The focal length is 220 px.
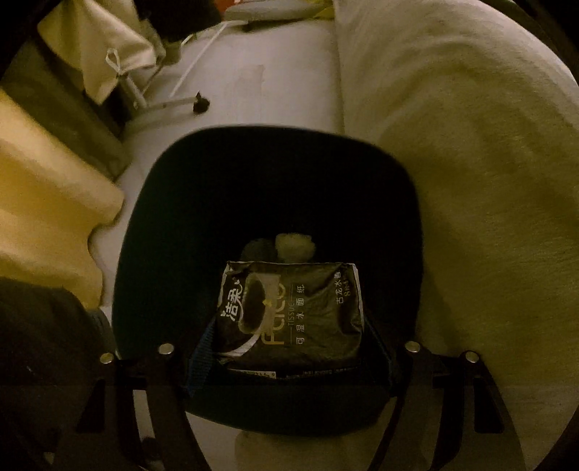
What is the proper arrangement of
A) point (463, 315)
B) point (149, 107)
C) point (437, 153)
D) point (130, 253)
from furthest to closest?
point (149, 107) > point (130, 253) > point (437, 153) > point (463, 315)

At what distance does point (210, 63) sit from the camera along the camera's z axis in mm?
590

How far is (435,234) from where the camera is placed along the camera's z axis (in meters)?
0.099

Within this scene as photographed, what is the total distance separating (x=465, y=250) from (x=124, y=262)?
22.5cm

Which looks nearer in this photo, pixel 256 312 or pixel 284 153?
pixel 256 312

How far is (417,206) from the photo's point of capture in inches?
4.74

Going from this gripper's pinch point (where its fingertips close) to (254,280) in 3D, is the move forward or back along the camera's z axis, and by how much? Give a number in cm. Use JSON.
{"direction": "back", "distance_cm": 1.9}

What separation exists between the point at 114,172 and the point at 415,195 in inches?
27.16

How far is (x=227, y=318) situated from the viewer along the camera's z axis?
0.320 feet

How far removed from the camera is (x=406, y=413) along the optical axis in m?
0.040

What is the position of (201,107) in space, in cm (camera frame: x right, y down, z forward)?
(-24.5, -38.3, 50.4)

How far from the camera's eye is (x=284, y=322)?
9.8cm

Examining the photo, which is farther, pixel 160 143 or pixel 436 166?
pixel 160 143

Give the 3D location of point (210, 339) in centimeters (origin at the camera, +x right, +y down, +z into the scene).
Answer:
(-3.5, 4.2, 8.9)

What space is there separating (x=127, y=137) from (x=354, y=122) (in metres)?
0.686

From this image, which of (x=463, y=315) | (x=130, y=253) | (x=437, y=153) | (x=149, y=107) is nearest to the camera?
(x=463, y=315)

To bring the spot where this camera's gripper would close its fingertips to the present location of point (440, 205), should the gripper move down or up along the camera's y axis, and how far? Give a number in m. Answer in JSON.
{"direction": "up", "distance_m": 0.057}

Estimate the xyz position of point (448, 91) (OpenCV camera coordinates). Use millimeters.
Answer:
(91, -87, 78)

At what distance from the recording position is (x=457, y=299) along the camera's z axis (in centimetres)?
7.6

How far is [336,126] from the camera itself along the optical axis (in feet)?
1.580

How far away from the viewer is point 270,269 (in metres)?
0.113

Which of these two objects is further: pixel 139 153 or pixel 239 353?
pixel 139 153

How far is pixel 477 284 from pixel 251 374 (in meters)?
0.107

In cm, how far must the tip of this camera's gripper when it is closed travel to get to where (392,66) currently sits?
22.7

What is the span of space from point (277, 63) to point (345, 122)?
17.92 inches

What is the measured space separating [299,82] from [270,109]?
0.150 metres

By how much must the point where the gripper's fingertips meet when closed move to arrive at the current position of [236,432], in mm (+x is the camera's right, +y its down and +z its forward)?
(-101, 316, 169)
